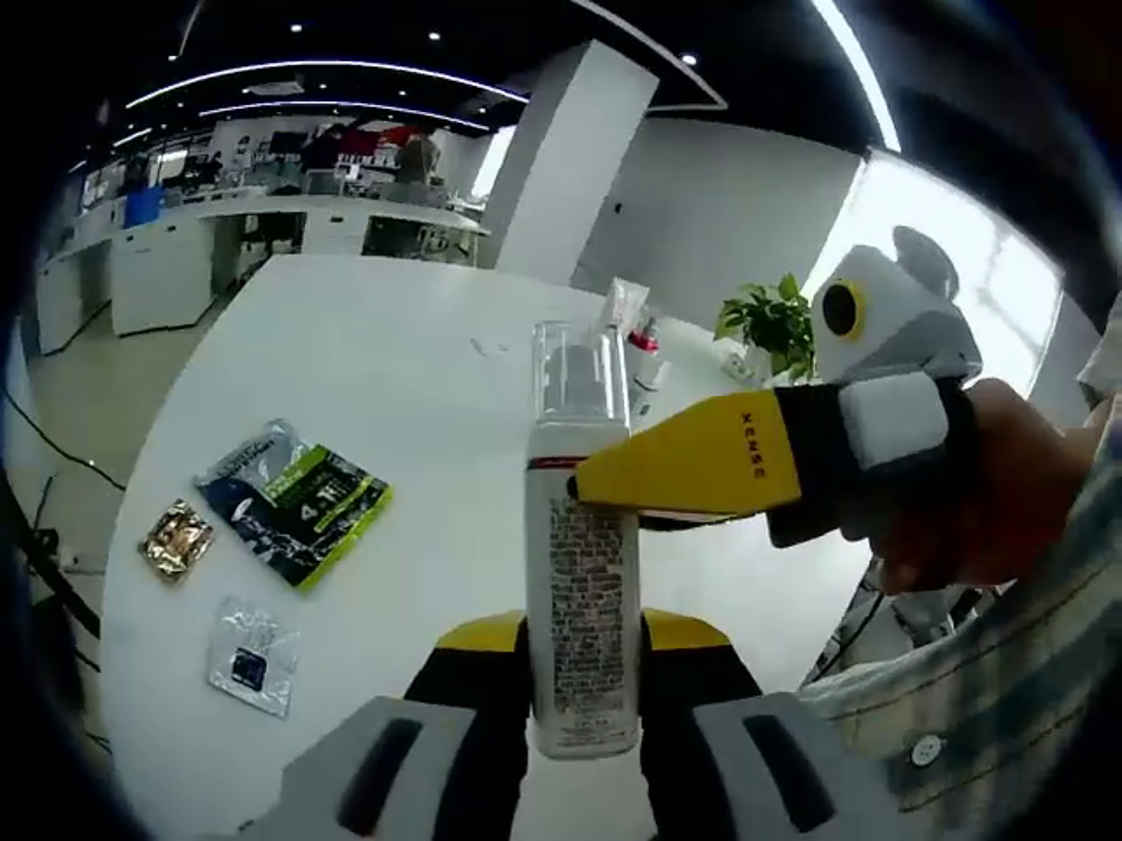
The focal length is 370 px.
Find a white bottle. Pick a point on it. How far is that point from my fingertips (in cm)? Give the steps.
Where the fingertips would meet: pixel (569, 585), depth: about 12.4 cm
White bottle: pixel (582, 547), depth: about 8.7 cm
Forward = object depth - fingertip depth = 8.7 - 12.4 = -3.7 cm
Right of the fingertips: about 0.4 cm
Down from the fingertips: about -2.5 cm
Total distance = sqrt(forward^2 + right^2 + down^2) = sqrt((-3.7)^2 + 0.4^2 + (-2.5)^2) = 4.5 cm
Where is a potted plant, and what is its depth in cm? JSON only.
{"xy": [768, 319], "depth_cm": 96.1}
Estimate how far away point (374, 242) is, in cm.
235.8
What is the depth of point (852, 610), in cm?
70.1
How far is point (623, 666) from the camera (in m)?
0.082
